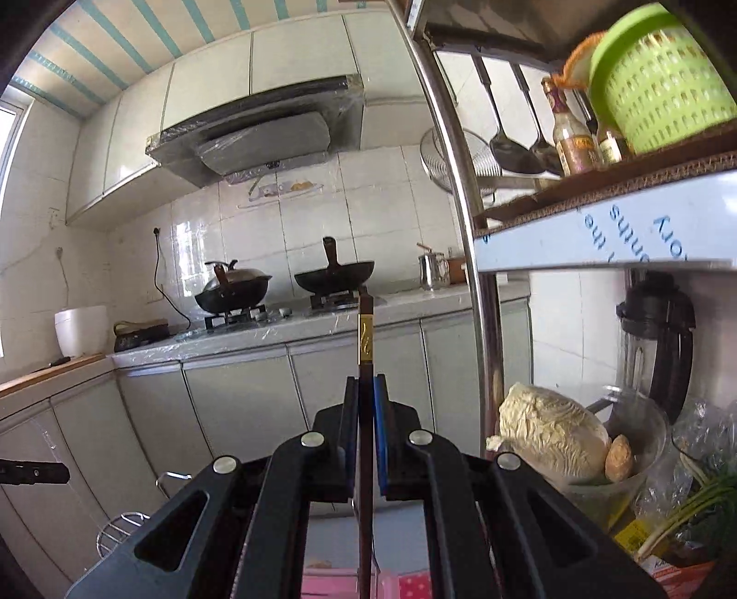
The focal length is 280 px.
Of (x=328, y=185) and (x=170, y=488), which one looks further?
(x=328, y=185)

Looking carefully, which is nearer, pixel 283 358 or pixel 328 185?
pixel 283 358

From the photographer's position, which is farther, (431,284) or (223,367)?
(431,284)

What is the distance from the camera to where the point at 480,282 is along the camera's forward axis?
336mm

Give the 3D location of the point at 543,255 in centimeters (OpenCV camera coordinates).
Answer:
(14.4, -4.8, 19.5)

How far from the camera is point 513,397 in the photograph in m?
0.29

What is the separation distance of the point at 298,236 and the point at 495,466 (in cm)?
137.1

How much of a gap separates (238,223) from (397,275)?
85.0 centimetres

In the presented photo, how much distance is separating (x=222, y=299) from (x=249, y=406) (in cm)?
40.5

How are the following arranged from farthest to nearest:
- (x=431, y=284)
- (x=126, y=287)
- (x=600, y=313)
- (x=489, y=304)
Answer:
(x=126, y=287)
(x=431, y=284)
(x=600, y=313)
(x=489, y=304)

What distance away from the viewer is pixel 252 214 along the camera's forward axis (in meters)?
1.29

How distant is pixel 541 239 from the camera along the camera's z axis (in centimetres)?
19.5

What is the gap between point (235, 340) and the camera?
2.553ft

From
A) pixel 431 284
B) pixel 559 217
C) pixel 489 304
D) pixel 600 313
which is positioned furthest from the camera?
pixel 431 284

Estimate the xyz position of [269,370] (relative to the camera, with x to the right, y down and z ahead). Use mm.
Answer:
(-290, 169, 803)

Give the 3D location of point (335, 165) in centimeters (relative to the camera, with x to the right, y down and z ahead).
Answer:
(-15.7, -74.7, 129.1)

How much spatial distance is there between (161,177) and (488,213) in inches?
55.09

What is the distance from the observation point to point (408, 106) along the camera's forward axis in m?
0.92

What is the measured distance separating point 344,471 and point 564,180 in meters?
0.21

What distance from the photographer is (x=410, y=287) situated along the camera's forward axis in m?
1.36

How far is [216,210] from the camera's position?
1.28m

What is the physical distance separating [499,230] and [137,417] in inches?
50.04

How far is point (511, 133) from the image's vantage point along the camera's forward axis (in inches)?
26.13
